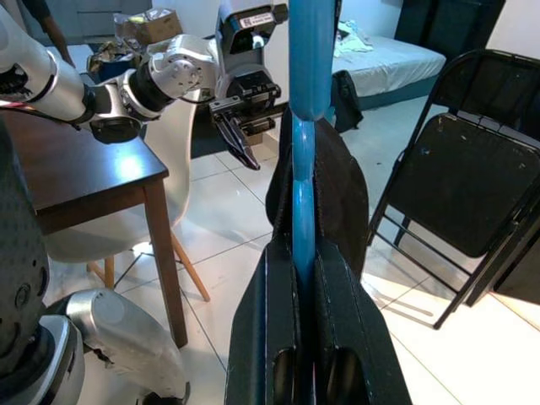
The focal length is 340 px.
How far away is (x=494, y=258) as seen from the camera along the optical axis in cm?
97.2

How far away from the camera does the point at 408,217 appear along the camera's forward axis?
112.4 cm

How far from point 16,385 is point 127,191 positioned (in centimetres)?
41.1

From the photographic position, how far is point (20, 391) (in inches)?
13.55

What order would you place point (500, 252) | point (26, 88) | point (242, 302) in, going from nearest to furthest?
1. point (242, 302)
2. point (26, 88)
3. point (500, 252)

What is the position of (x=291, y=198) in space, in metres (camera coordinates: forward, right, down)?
(0.102, 0.006, 0.001)

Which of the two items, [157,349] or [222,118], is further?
[157,349]

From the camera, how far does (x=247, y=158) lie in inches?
14.10

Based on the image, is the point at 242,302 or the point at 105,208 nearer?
the point at 242,302

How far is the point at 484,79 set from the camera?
38.20 inches

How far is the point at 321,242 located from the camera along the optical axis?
9.3 cm

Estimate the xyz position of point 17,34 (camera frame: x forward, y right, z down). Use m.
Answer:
(0.327, -0.243, -0.152)

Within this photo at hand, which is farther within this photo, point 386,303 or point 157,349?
point 386,303

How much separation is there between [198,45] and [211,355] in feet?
3.071

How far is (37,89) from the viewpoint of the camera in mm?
364

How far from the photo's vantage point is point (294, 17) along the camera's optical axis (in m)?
0.082

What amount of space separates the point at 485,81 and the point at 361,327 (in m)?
1.136

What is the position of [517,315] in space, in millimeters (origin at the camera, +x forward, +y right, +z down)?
(1200, 873, 433)

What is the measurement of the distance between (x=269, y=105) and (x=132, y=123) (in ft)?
0.692

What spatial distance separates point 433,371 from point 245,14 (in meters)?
1.136

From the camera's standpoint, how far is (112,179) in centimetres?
69.5

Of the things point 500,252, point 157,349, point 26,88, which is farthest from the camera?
point 500,252

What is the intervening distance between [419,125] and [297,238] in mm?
1147
